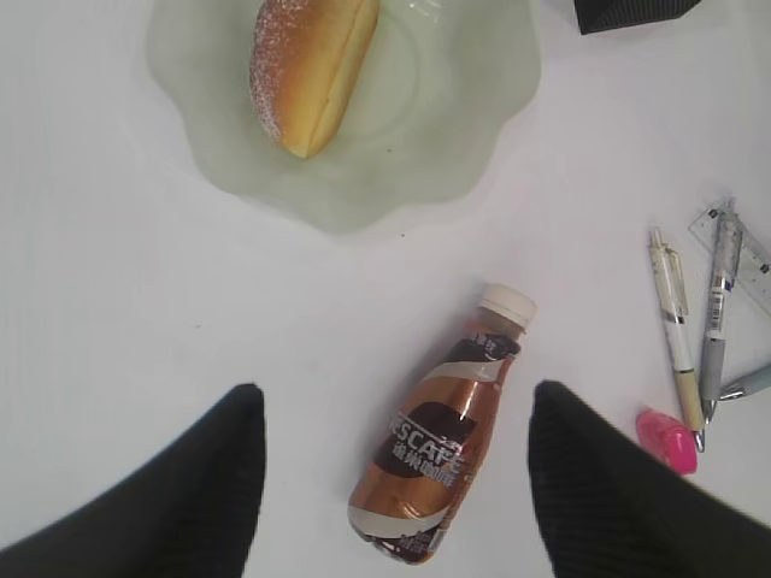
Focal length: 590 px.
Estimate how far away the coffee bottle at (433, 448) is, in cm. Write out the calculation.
Actual span ≈ 16.3 cm
Edges: (380, 548), (517, 292)
Span in the image = √((517 - 380)² + (548 - 292)²) = 290 px
Depth = focal length × actual span / span in the image = 590 × 16.3 / 290 = 33.2 cm
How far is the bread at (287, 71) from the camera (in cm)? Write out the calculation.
Actual span ≈ 5.8 cm
Edges: (250, 67), (354, 80)
Span in the image = √((354 - 250)² + (80 - 67)²) = 105 px
Depth = focal length × actual span / span in the image = 590 × 5.8 / 105 = 32.6 cm
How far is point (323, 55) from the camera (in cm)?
32.5
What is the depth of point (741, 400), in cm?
39.8
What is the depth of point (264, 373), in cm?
37.5
